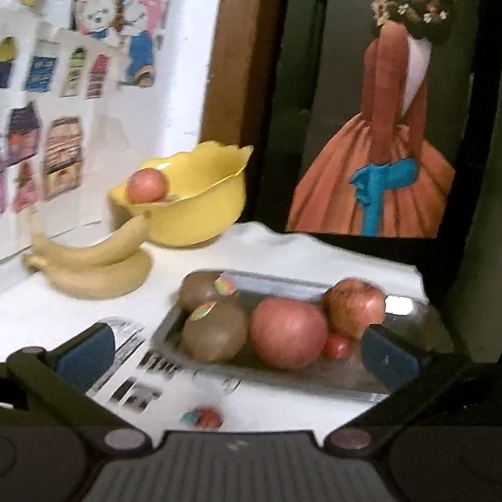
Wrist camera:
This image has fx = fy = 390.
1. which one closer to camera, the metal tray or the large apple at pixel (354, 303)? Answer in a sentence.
In the comparison between the metal tray and the large apple at pixel (354, 303), the closer to the camera is the large apple.
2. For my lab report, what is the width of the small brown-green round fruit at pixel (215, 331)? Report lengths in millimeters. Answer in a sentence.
The breadth of the small brown-green round fruit at pixel (215, 331) is about 57 millimetres.
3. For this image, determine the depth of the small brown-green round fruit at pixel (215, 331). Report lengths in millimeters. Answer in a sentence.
The small brown-green round fruit at pixel (215, 331) sits 321 millimetres from the camera.
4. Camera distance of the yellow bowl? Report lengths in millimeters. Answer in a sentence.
The yellow bowl has a depth from the camera of 521 millimetres.
